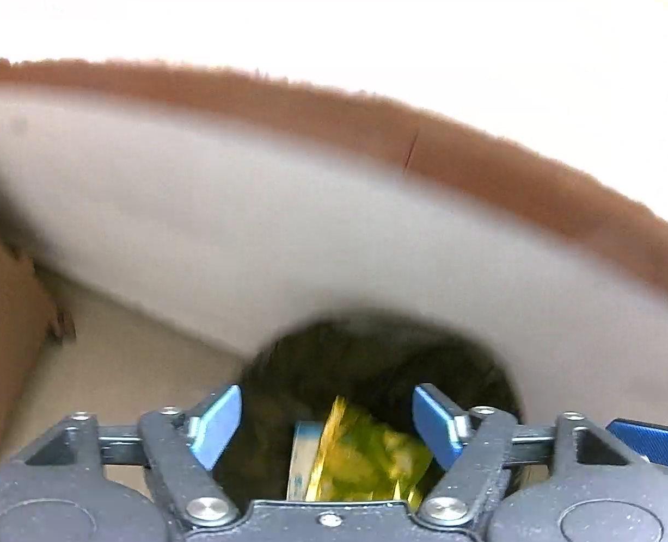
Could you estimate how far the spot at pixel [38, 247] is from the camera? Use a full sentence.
From the lens, the spot at pixel [38, 247] is about 635 mm away.
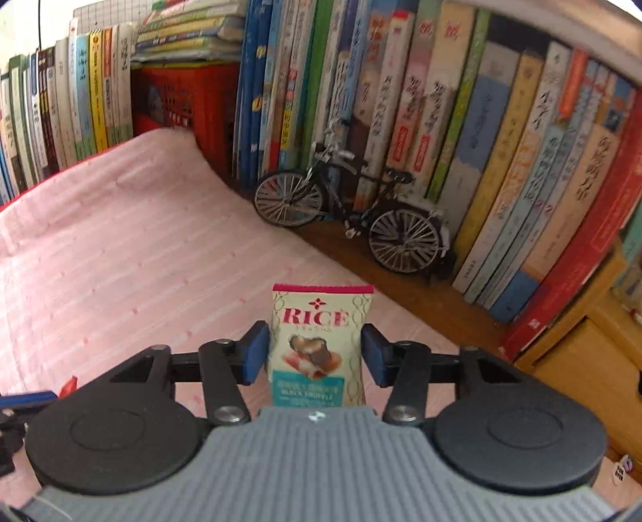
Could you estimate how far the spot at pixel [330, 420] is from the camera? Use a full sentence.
From the lens, the spot at pixel [330, 420] is about 55 mm away.
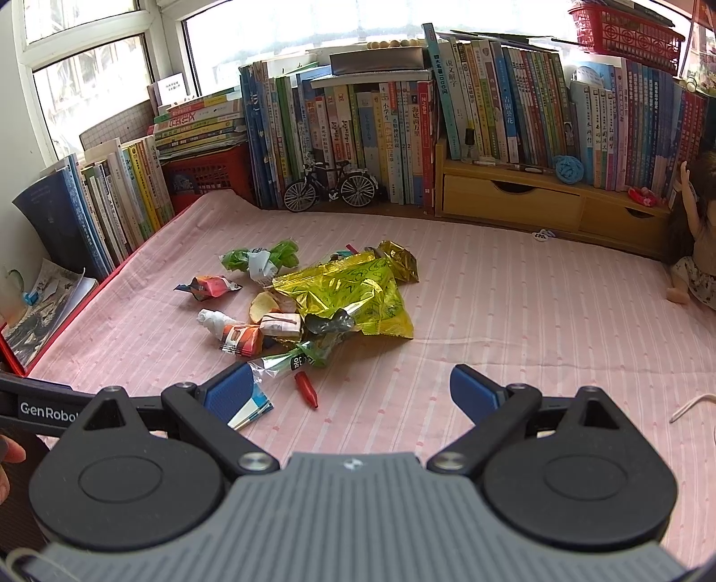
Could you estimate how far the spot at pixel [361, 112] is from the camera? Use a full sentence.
From the lens, the spot at pixel [361, 112] is about 530 mm away.
